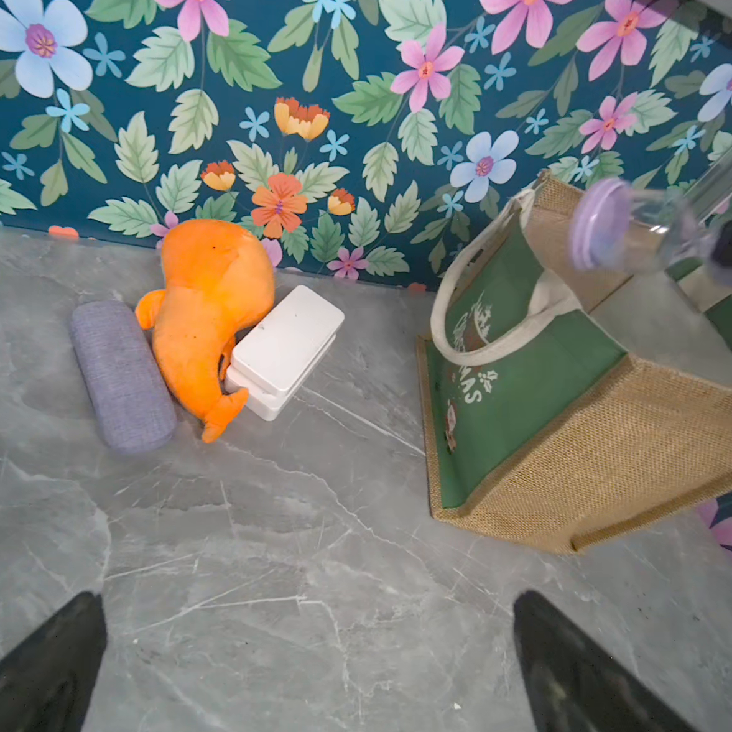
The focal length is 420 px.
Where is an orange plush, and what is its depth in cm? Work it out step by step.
Location: (217, 296)
Edge pixels: (179, 400), (227, 222)
Span in pixels = √((227 − 179)² + (400 − 222)²) = 184 px
True span ≈ 17.7 cm
Distance = focal length × true span ÷ span in pixels = 420 × 17.7 ÷ 184 = 40.4 cm
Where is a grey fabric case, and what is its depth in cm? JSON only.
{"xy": [125, 384], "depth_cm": 36.0}
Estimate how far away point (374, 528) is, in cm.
40.1
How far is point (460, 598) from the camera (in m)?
0.389
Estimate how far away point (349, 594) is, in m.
0.360
